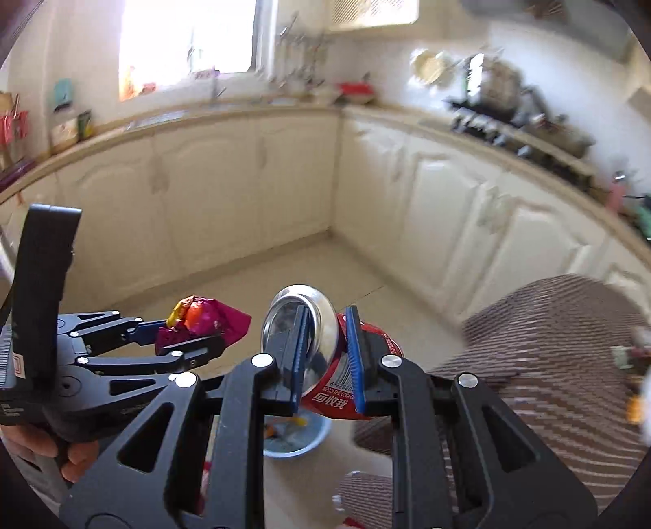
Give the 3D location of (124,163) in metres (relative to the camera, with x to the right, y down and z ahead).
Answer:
(-0.717, -0.309, 0.633)

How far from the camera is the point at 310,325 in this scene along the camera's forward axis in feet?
0.357

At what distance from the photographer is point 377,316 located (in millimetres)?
1064

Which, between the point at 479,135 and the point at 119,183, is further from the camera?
the point at 479,135

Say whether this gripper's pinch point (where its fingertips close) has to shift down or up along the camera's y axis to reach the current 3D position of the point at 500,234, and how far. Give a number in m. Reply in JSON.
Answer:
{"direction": "up", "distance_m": 0.090}

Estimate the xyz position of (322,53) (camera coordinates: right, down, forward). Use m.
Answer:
(-0.029, -1.340, 1.317)

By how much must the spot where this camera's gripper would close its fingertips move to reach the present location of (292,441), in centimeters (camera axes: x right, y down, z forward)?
(-10.4, 53.3, 45.6)

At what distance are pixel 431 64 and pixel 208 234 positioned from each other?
150.0 cm

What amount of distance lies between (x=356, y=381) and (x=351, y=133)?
1.172m

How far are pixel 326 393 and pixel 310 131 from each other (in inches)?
44.29

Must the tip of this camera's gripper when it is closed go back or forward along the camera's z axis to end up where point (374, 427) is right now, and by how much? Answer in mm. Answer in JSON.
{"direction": "forward", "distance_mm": 229}

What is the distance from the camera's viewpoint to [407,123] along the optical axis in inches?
32.48

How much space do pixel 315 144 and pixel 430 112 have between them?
2.463 feet

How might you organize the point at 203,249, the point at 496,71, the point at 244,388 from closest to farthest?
1. the point at 244,388
2. the point at 496,71
3. the point at 203,249

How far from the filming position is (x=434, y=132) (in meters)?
0.750

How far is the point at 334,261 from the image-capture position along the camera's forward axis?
1.362m

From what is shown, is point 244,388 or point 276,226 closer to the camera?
point 244,388

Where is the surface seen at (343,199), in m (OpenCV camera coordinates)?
(0.083, -0.266, 1.290)

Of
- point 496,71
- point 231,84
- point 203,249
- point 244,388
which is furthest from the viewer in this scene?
point 231,84

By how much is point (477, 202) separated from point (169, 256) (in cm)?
120.9

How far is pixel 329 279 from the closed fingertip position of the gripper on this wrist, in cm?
111.7

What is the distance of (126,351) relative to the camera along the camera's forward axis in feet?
2.405

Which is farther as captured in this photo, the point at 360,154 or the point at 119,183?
the point at 360,154

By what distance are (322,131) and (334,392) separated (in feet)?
3.819

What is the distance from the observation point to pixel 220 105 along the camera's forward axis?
44.41 inches

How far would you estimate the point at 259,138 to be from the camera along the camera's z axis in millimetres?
919

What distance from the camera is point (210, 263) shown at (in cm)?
108.5
